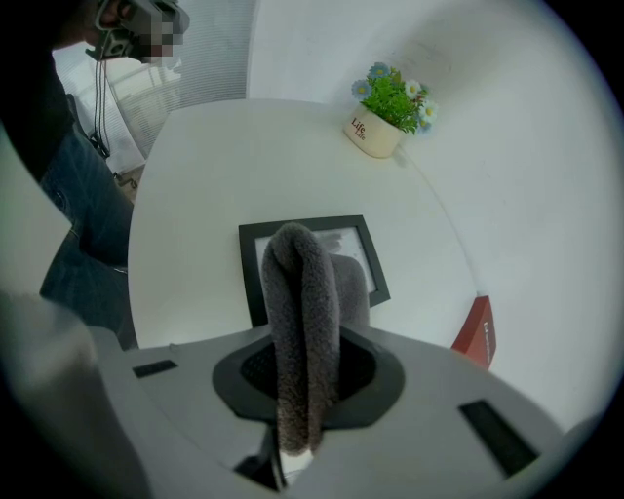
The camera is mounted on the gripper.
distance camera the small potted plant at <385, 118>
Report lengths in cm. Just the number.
21.4
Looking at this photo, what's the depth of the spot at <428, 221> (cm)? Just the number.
25.2
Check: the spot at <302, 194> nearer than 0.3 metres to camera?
yes
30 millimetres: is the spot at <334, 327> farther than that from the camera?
yes
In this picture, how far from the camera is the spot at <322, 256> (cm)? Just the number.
7.7
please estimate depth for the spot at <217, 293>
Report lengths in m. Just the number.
0.124
